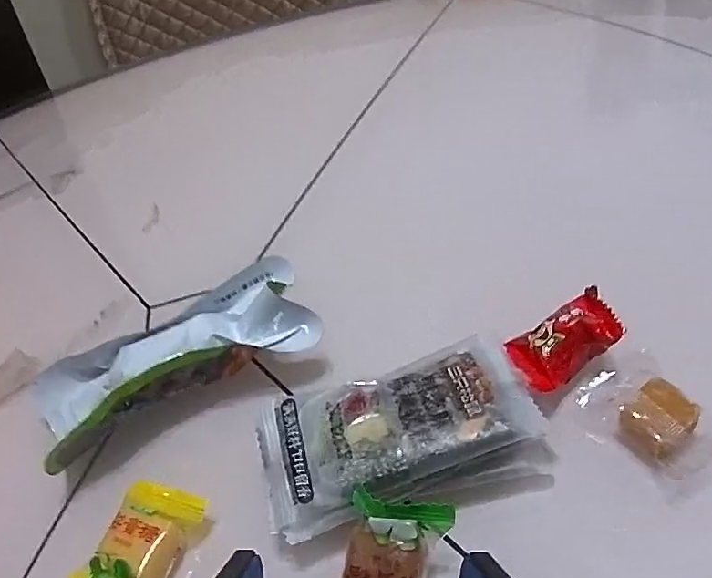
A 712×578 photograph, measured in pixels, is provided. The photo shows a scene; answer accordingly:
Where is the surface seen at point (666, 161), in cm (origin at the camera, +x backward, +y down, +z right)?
(-31.4, -6.8, 15.4)

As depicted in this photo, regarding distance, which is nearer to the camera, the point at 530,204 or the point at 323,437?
the point at 323,437

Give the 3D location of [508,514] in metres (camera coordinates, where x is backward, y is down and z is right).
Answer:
(-0.193, 0.067, 0.046)

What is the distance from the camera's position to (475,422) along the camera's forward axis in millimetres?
193

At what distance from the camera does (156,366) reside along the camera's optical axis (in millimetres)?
230

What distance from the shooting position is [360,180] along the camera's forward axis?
1.121 ft

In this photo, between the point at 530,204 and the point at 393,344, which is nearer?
the point at 393,344

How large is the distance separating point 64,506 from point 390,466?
0.127 metres

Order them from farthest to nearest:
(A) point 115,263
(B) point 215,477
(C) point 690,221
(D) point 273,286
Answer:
(A) point 115,263 → (C) point 690,221 → (D) point 273,286 → (B) point 215,477

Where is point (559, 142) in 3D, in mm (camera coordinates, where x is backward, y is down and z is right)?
(-339, -79, 104)

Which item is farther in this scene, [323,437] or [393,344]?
[393,344]

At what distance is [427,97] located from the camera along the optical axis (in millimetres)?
399

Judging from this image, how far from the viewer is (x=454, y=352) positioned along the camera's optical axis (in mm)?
214

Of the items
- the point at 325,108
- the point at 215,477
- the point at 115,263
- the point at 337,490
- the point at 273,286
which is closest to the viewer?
the point at 337,490

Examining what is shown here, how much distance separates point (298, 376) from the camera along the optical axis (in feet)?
0.821

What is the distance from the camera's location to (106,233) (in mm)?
355

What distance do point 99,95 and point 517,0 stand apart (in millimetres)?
347

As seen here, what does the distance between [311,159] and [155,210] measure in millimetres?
89

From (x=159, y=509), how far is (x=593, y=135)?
0.278 metres

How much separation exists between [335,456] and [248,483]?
4.2 cm

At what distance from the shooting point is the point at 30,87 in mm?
2801

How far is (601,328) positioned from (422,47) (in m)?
0.307

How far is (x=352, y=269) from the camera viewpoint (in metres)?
0.291
